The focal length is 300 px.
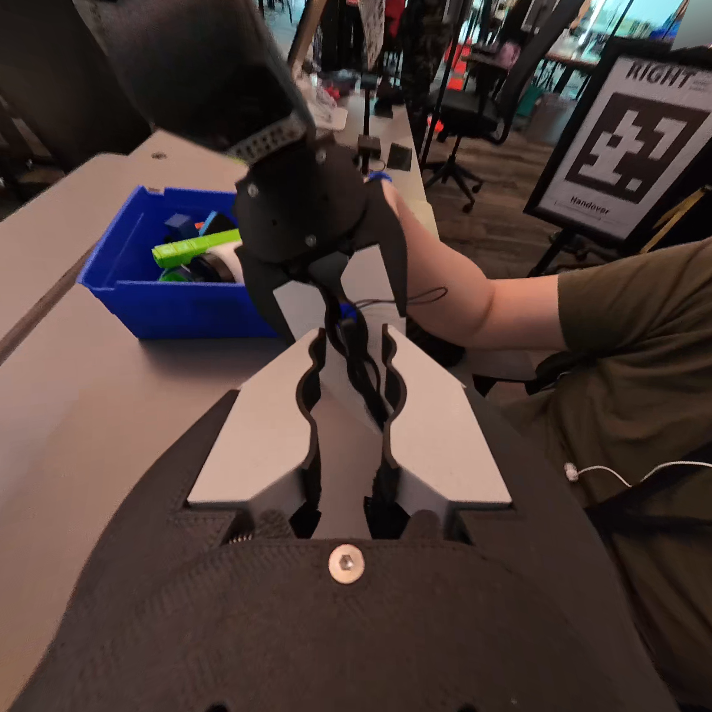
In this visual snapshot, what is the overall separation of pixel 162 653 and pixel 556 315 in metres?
0.413

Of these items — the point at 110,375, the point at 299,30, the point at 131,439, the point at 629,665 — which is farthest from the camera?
the point at 299,30

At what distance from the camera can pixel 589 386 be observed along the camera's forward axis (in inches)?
14.28

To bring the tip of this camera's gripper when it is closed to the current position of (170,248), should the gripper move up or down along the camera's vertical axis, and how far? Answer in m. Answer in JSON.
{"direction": "up", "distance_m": 0.118}

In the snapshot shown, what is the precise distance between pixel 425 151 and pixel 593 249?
4.326ft

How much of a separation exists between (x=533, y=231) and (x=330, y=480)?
103.06 inches

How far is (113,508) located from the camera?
275mm

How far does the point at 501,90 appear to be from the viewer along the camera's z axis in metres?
1.972

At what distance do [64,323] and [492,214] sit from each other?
2.624 m

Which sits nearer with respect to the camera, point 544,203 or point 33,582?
point 33,582

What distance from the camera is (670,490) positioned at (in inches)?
10.71

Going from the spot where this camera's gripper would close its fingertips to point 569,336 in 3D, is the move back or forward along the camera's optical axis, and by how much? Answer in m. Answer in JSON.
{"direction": "forward", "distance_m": 0.199}

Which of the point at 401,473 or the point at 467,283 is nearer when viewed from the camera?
the point at 401,473

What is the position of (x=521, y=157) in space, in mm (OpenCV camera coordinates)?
(1774, -2123, 3194)

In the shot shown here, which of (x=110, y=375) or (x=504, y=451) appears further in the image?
(x=110, y=375)

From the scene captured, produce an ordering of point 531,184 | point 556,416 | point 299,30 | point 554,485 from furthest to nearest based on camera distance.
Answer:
point 531,184 → point 299,30 → point 556,416 → point 554,485

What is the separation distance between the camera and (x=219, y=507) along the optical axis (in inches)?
2.48

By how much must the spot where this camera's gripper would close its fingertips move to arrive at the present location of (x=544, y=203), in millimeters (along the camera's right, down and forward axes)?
(448, -349, 557)

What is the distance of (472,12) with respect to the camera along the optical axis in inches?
135.29

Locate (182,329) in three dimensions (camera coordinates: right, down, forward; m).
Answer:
(-0.219, -0.033, 0.377)

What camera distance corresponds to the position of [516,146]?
3367 mm

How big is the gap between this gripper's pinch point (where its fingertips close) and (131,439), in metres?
0.303

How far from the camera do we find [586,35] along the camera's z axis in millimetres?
3707

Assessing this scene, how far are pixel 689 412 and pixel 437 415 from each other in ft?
1.141

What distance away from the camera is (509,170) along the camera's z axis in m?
2.931

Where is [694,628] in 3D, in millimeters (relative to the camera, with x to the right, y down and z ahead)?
(274, 220, 242)

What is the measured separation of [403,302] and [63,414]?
387 millimetres
